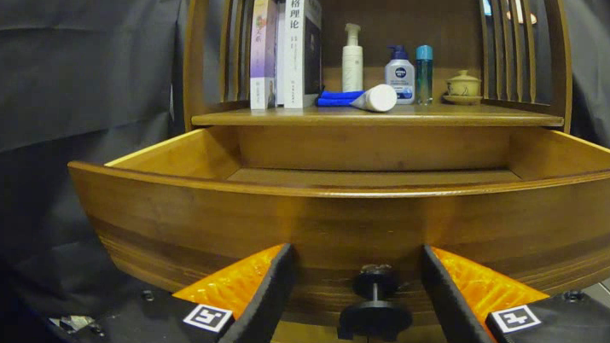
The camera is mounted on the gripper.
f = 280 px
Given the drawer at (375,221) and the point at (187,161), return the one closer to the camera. the drawer at (375,221)
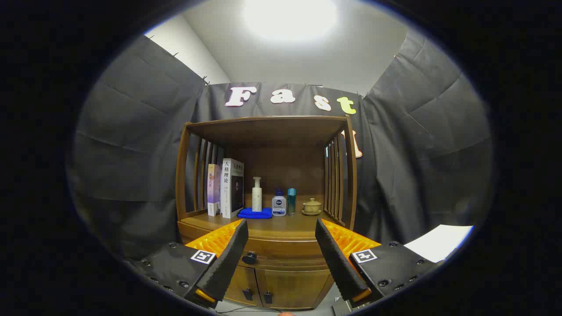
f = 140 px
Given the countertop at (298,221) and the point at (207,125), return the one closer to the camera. the point at (207,125)
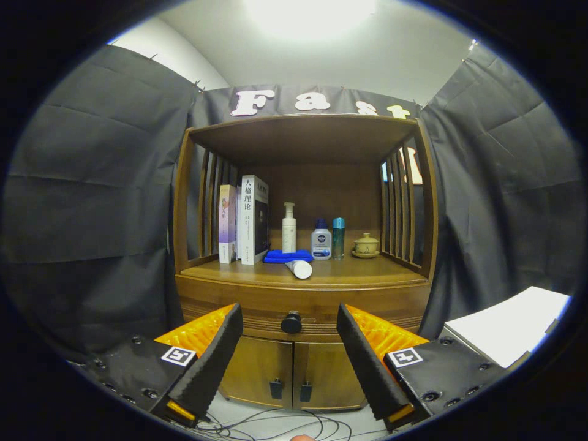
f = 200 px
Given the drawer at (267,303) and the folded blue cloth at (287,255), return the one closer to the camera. the drawer
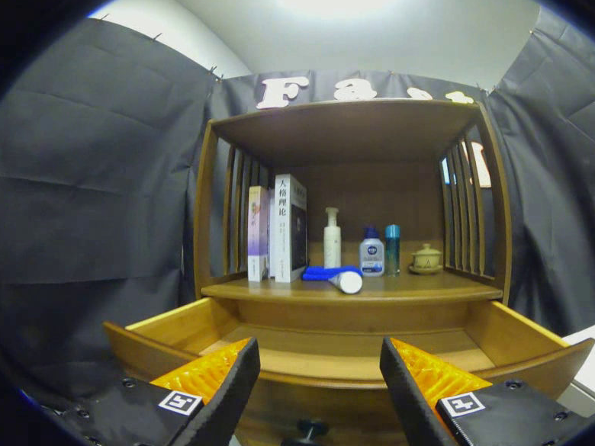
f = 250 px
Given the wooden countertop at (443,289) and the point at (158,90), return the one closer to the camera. the wooden countertop at (443,289)
